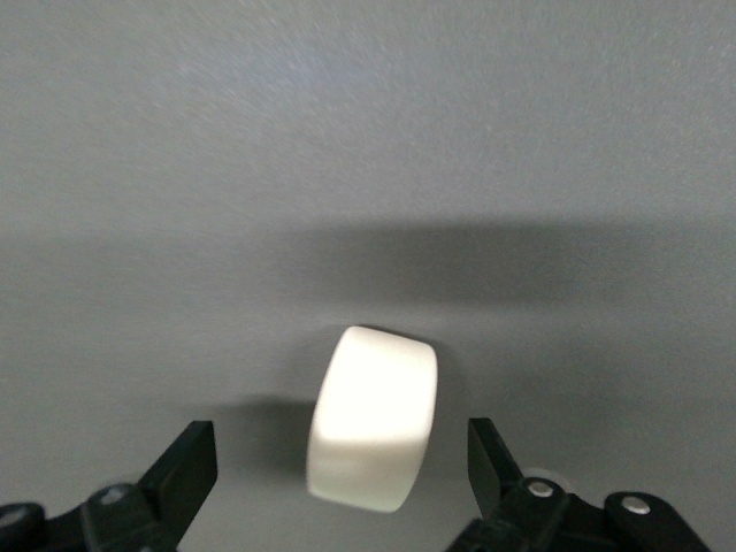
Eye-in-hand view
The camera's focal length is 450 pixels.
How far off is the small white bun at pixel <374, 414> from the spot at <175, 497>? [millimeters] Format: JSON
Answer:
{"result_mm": 61}
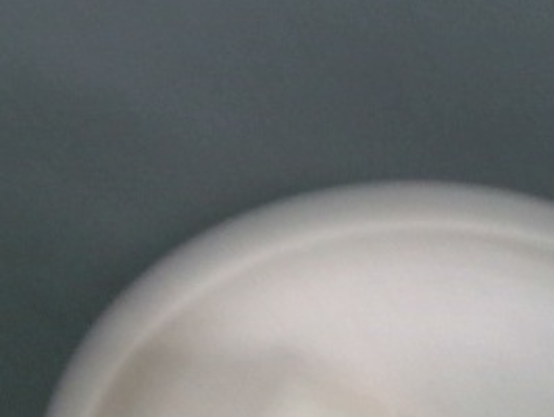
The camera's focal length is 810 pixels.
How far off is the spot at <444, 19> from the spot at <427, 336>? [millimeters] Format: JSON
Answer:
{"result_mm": 82}
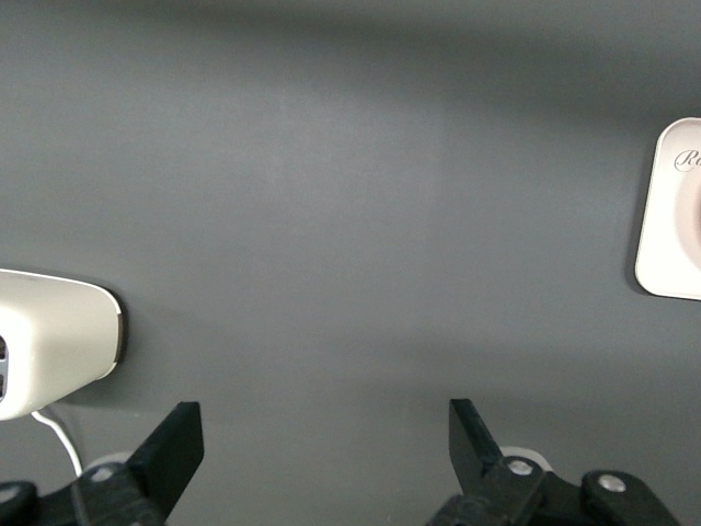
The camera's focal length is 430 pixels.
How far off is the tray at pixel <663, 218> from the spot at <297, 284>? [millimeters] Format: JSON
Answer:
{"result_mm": 480}
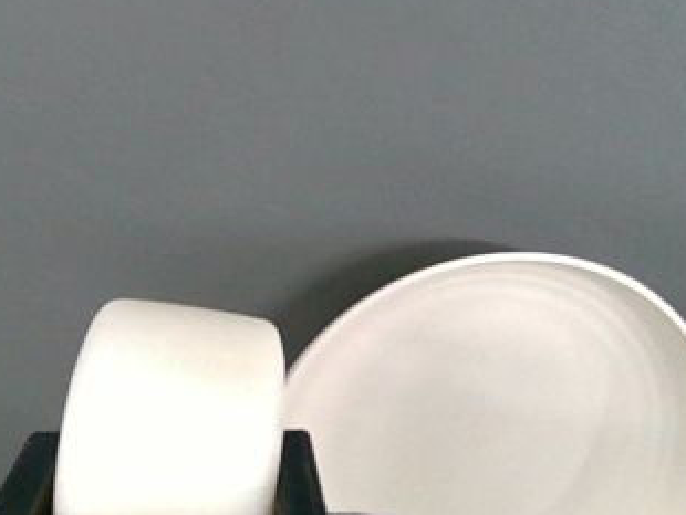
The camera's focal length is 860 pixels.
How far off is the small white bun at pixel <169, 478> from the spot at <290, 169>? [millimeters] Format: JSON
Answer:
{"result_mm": 222}
